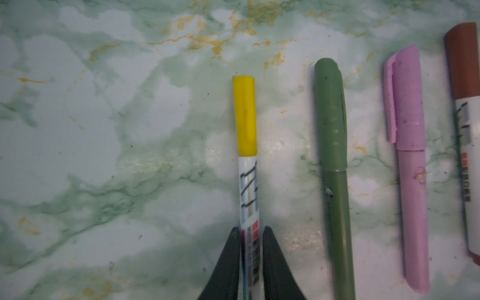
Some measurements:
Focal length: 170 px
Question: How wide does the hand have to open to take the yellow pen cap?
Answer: 1 centimetre

